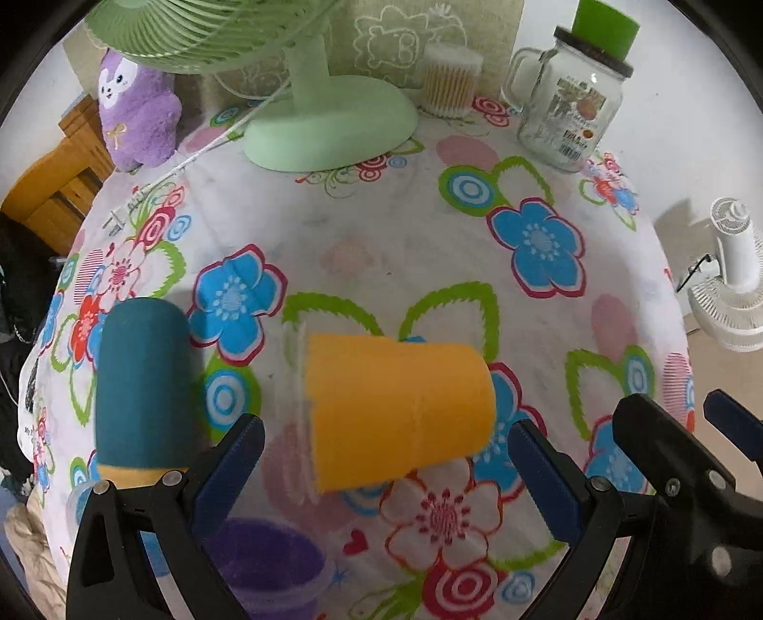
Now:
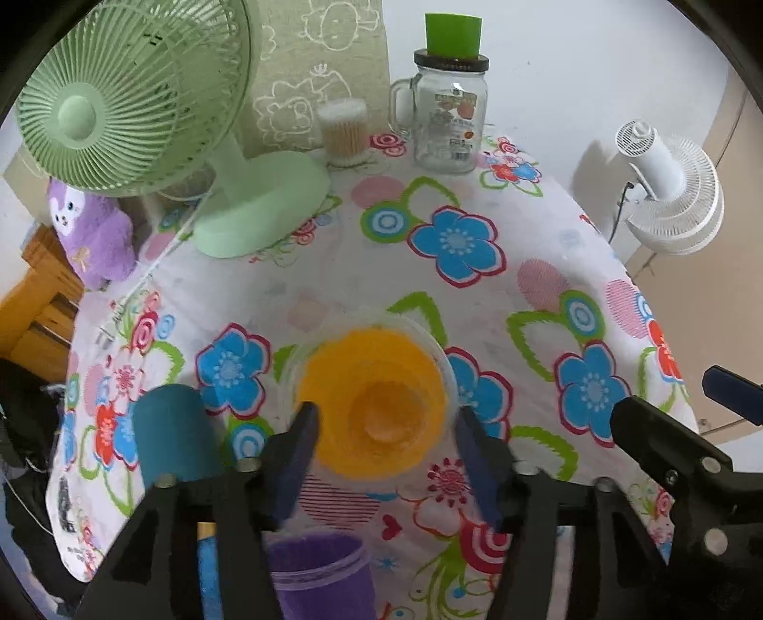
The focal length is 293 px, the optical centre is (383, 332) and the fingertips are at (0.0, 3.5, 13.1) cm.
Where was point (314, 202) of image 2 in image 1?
[392, 140]
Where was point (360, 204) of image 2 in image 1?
[444, 160]
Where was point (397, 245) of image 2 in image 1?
[475, 220]
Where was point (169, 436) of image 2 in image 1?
[134, 362]
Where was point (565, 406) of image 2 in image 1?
[589, 472]
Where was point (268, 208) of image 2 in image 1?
[337, 129]
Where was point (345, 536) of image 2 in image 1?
[308, 540]
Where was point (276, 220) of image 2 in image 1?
[342, 144]
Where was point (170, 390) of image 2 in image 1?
[154, 306]
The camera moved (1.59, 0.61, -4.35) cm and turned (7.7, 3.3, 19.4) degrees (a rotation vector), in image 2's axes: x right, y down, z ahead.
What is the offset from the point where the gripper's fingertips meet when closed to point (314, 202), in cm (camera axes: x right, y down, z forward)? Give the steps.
In image 1: (392, 140)
Lens distortion: too large to triangulate
Estimated depth ≈ 27.5 cm
Right of the camera ≈ -7.1 cm
Down from the camera ≈ -13.4 cm
Offset = (right, down, depth) − fingertips = (-7.1, -13.4, 27.5) − (0.0, 3.5, 13.1) = (-7.1, -16.9, 14.4) cm
Between the fingers? no
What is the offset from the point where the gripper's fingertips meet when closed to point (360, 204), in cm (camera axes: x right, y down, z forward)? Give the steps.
In image 1: (444, 160)
Lens distortion: too large to triangulate
Estimated depth ≈ 27.4 cm
Right of the camera ≈ -2.3 cm
Down from the camera ≈ -12.8 cm
Offset = (right, down, depth) − fingertips = (-2.3, -12.8, 27.4) − (0.0, 3.5, 13.1) = (-2.3, -16.3, 14.3) cm
Between the fingers? no
